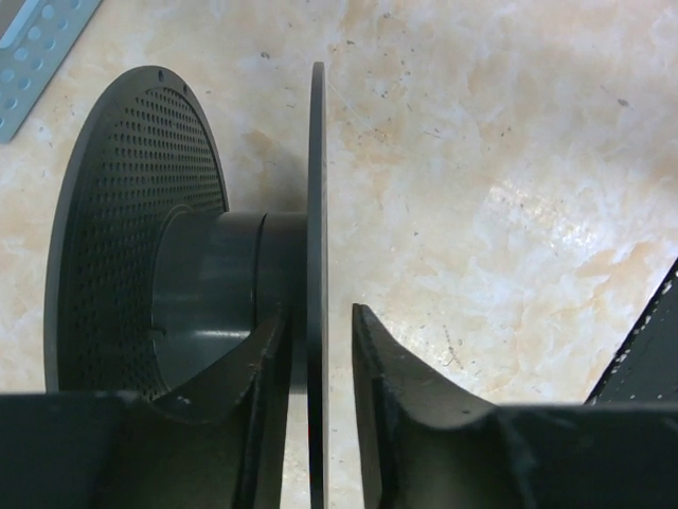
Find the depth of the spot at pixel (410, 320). 30.8cm
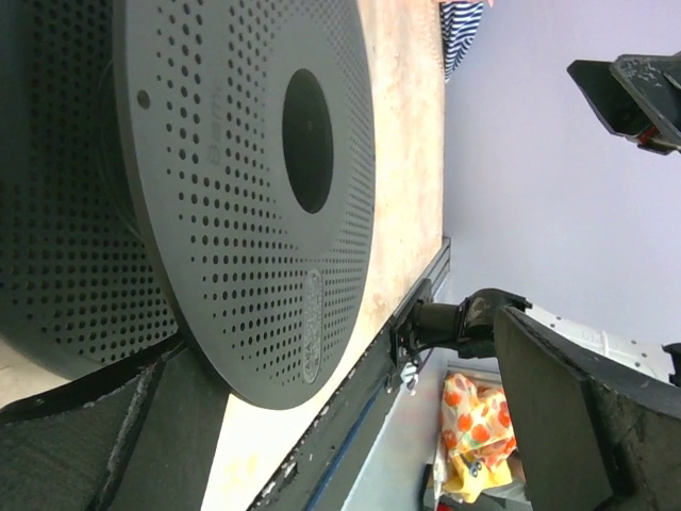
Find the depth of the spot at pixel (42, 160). 15.1cm
